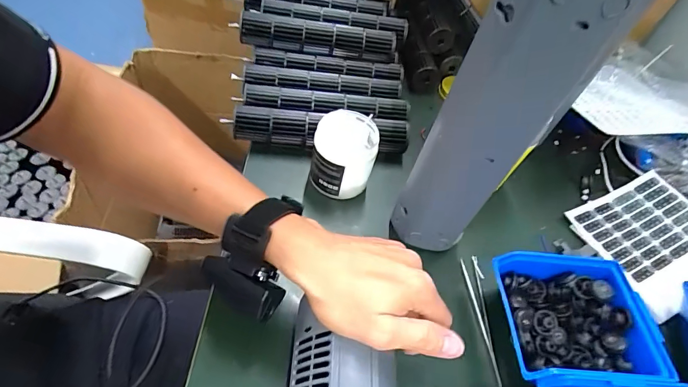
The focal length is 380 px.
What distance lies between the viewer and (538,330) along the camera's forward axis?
375 millimetres

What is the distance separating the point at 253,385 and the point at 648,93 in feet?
2.339

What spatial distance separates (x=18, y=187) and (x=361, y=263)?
3.578 feet

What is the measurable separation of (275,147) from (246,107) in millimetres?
62

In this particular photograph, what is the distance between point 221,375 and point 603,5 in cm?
39.0

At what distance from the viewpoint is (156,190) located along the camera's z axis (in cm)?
30.9

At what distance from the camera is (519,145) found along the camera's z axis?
13.41 inches

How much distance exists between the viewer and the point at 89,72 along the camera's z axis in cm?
31.1

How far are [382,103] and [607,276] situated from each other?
34.2cm

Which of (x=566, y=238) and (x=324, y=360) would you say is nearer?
(x=324, y=360)

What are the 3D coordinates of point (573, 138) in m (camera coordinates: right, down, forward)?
(0.386, -0.092, 0.633)

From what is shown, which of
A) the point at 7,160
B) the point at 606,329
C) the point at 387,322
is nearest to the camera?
the point at 387,322

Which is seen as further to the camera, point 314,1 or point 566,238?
point 314,1

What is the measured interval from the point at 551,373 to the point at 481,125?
0.719ft

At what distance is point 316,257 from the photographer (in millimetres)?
281

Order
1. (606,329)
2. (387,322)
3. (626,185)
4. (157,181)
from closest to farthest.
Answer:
(387,322), (157,181), (606,329), (626,185)

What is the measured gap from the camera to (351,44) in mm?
581

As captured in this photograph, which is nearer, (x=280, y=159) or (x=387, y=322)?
(x=387, y=322)

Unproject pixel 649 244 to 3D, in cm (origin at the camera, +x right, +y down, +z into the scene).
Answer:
(40.2, 6.7, 49.6)

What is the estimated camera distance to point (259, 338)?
1.157 feet

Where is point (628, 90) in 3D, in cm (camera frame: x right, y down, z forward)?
(46.1, -16.8, 61.2)

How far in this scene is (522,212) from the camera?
50.9 cm

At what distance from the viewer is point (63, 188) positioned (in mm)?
979
